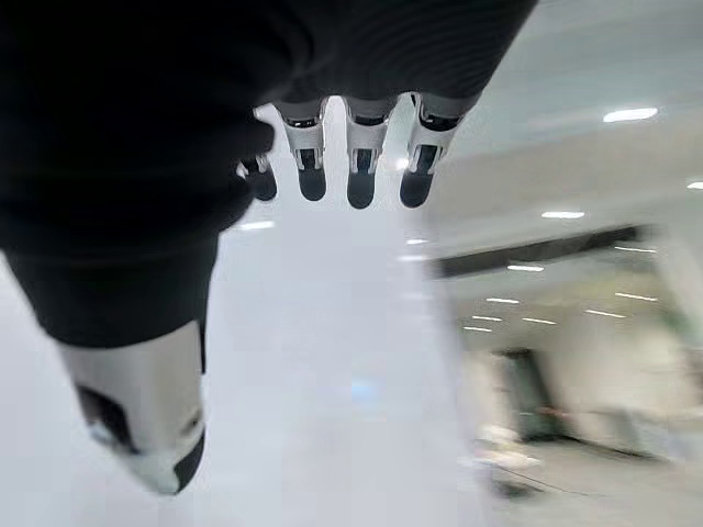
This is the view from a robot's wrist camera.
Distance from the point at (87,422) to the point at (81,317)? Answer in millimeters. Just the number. 31
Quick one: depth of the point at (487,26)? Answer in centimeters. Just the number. 7.1
